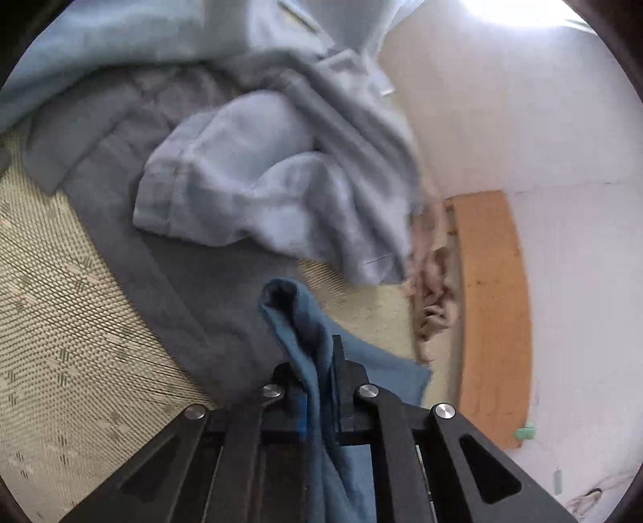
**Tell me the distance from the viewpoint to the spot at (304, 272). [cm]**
Approx. 21.1 centimetres

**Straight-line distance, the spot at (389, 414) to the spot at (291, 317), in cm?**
Approx. 6.0 centimetres

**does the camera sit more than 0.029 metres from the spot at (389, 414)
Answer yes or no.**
Yes

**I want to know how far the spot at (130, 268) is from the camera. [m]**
Approx. 0.099 metres

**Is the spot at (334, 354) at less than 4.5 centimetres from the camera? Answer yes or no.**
No

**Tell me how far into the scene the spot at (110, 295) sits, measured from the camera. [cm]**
Approx. 9.0 centimetres

